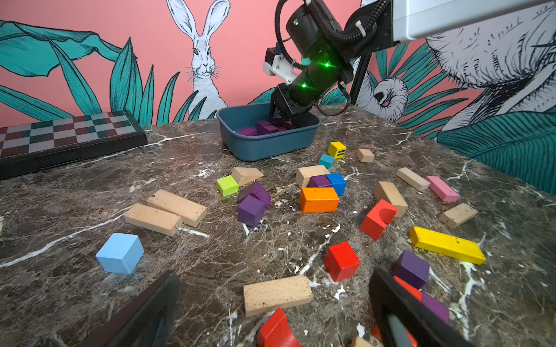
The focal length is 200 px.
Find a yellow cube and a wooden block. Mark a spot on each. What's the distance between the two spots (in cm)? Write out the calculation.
Yellow cube: pixel (336, 149), depth ≈ 46.1 cm
Wooden block: pixel (282, 293), depth ≈ 21.3 cm
Gap in the image plane ≈ 22.0 cm
Depth gap = 46.1 − 21.3 = 24.8 cm
Total distance = √(gap in the image plane² + depth gap²) = √(22.0² + 24.8²) = 33.2 cm
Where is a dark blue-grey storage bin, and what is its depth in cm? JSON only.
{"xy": [252, 148], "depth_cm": 40.9}
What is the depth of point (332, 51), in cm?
31.2
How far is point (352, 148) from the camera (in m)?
0.529
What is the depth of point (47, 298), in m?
0.198
